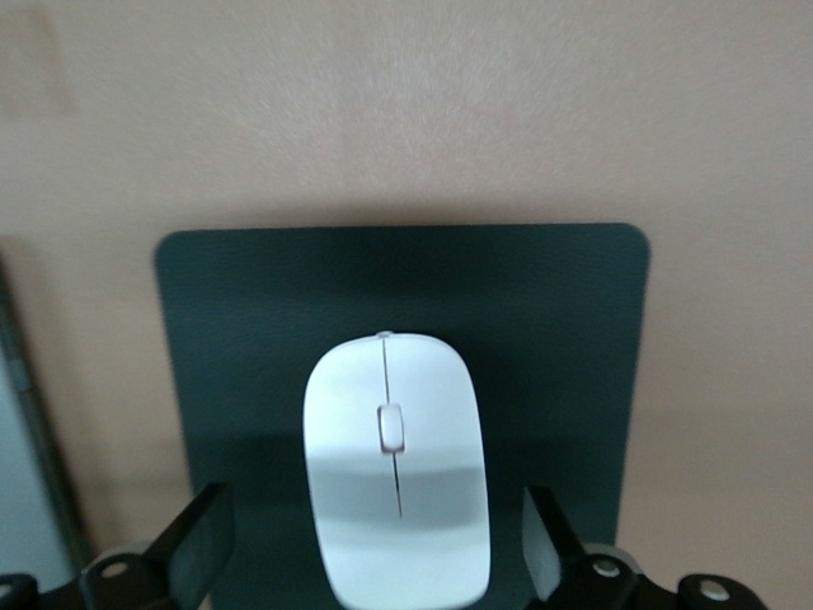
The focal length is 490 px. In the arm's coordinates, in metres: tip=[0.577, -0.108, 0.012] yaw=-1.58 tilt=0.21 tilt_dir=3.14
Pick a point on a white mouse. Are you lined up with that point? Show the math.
White mouse: pixel (395, 477)
Where the gripper would land: (380, 486)
Offset right in the image: about 0.005 m
Offset up in the image: about 0.003 m
Image right, in the arm's axes = (cos(yaw), sin(yaw)) = (cos(-1.58), sin(-1.58)) = (-0.009, -1.000)
Image up, in the arm's axes = (-sin(yaw), cos(yaw)) = (1.000, -0.009)
Move = offset right * image right + offset up * image up = 0.005 * (-0.009, -1.000) + 0.003 * (1.000, -0.009) = (0.003, -0.005) m
Goal = tip + move = (0.577, -0.108) + (0.003, -0.005) = (0.580, -0.113) m
Length of the move = sqrt(0.003^2 + (-0.005)^2) = 0.006 m
Lined up (within 0.02 m)? 0.006 < 0.02, so yes
